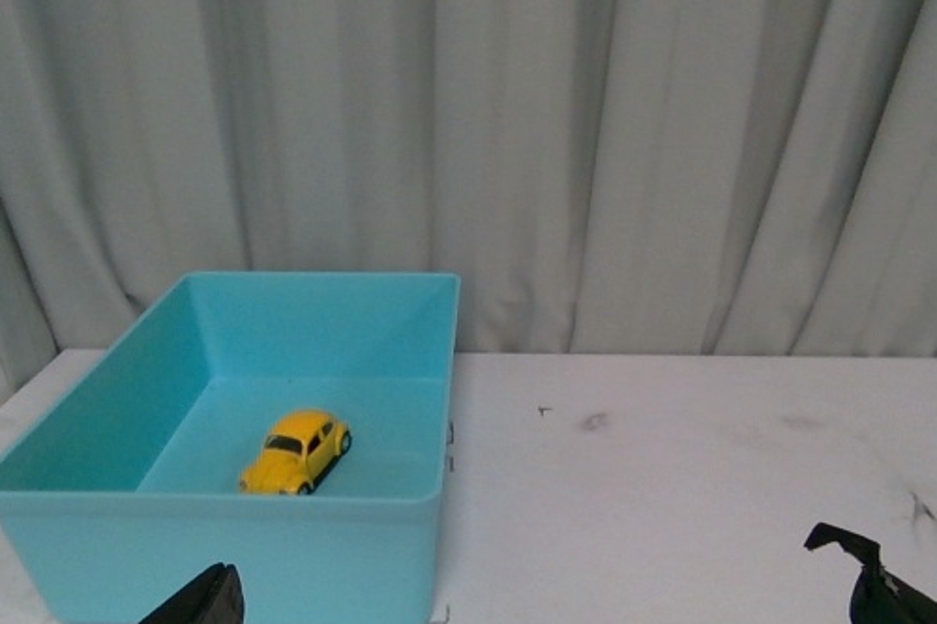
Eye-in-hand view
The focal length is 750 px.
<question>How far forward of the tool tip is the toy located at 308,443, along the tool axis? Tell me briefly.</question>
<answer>34.7 centimeters ahead.</answer>
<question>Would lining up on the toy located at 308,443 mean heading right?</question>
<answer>Nope.</answer>
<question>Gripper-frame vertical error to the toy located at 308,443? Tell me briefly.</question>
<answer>It's 20.0 centimeters down in the gripper's frame.</answer>
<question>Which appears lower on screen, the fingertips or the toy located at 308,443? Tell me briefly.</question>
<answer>In the frame, the fingertips appear lower than the toy located at 308,443.</answer>
